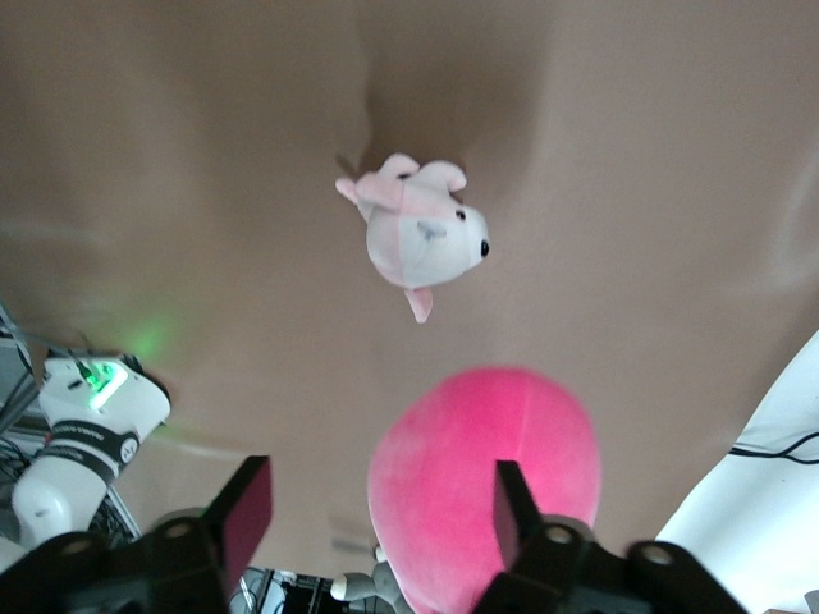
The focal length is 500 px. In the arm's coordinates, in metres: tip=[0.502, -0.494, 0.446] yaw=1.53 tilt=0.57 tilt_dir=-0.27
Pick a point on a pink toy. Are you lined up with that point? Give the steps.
Pink toy: pixel (488, 415)
Going straight down, the gripper lands at: (461, 121)
Offset right in the image ~ 0.035 m
Offset up in the image ~ -0.023 m
Image right, in the arm's axes = (cos(yaw), sin(yaw)) = (cos(1.53), sin(1.53)) = (0.041, 0.999)
Image up, in the arm's axes = (-sin(yaw), cos(yaw)) = (-0.999, 0.041)
Move = offset right * image right + offset up * image up = 0.035 * (0.041, 0.999) + (-0.023) * (-0.999, 0.041) = (0.024, 0.034) m
Target = tip + move = (0.502, -0.494) + (0.024, 0.034) = (0.526, -0.460) m
Distance to move = sqrt(0.024**2 + 0.034**2) = 0.042 m
Lined up (within 0.02 m)? 0.042 >= 0.02, so no
